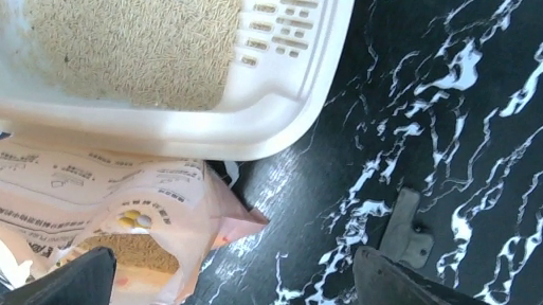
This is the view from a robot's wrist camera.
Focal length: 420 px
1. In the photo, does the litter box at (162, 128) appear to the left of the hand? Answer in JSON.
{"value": true}
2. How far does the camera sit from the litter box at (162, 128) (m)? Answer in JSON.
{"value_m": 0.293}
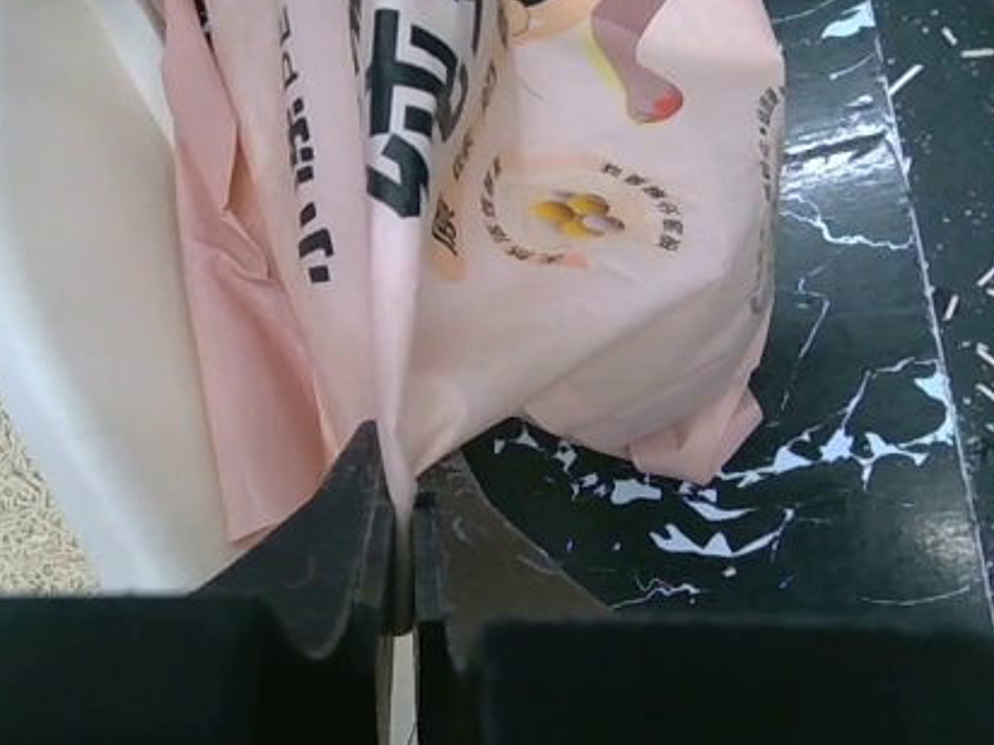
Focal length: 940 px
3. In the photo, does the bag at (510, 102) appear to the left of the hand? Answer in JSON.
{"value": false}
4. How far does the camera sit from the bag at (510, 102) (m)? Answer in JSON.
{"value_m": 0.188}
